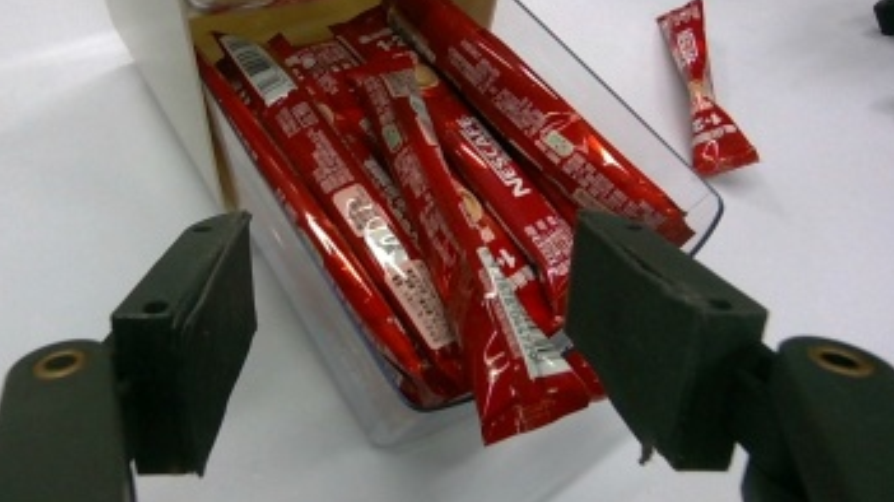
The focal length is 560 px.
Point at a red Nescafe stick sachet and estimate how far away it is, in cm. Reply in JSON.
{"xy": [528, 113], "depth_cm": 19.5}
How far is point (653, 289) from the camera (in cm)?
7.6
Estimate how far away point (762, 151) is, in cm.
27.8
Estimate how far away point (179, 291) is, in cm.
7.4
